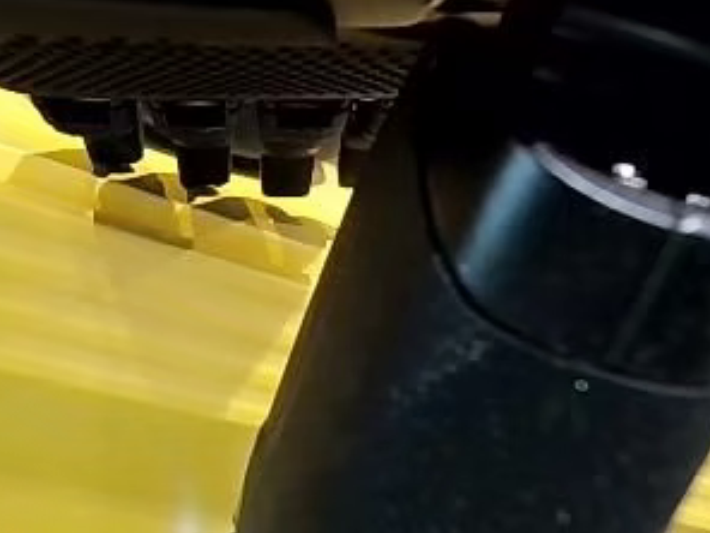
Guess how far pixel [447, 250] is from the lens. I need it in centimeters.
7.2 centimetres.
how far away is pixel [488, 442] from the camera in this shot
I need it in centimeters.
7.6 centimetres.
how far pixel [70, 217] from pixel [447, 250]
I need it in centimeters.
8.1 centimetres.
